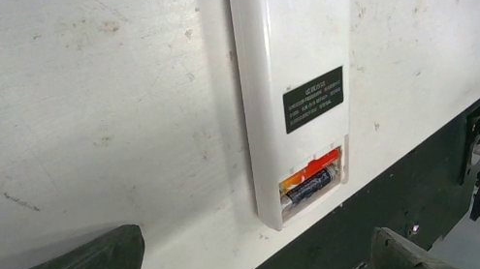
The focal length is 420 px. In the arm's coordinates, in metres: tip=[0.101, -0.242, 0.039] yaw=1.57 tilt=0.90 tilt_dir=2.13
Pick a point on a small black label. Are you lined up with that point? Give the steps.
Small black label: at (315, 98)
Spot straight below the gripper: (198, 203)
Gap right in the image ≈ 0.049 m
Gap up in the image ≈ 0.037 m
Image right, in the arm's axes = (cos(yaw), sin(yaw)) = (cos(1.57), sin(1.57)) = (0.001, 1.000)
Image up, in the arm's axes = (-sin(yaw), cos(yaw)) = (-1.000, 0.001)
Move = gap right · image right + gap up · image up = 0.049 · (0.001, 1.000) + 0.037 · (-1.000, 0.001) = (-0.037, 0.049) m
New position = tip + move = (0.101, -0.242) + (-0.037, 0.049) = (0.064, -0.193) m
Length of the move = √((-0.037)² + 0.049²) = 0.061 m
Lined up (within 0.02 m)? 0.061 ≥ 0.02, so no
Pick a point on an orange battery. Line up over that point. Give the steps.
Orange battery: at (318, 164)
Spot straight below the gripper: (198, 203)
Gap right in the image ≈ 0.060 m
Gap up in the image ≈ 0.003 m
Image right, in the arm's axes = (cos(yaw), sin(yaw)) = (cos(1.57), sin(1.57)) = (0.001, 1.000)
Image up, in the arm's axes = (-sin(yaw), cos(yaw)) = (-1.000, 0.001)
Move = gap right · image right + gap up · image up = 0.060 · (0.001, 1.000) + 0.003 · (-1.000, 0.001) = (-0.003, 0.060) m
New position = tip + move = (0.101, -0.242) + (-0.003, 0.060) = (0.098, -0.182) m
Length of the move = √((-0.003)² + 0.060²) = 0.060 m
Lined up before the move (within 0.02 m)? 0.060 ≥ 0.02, so no
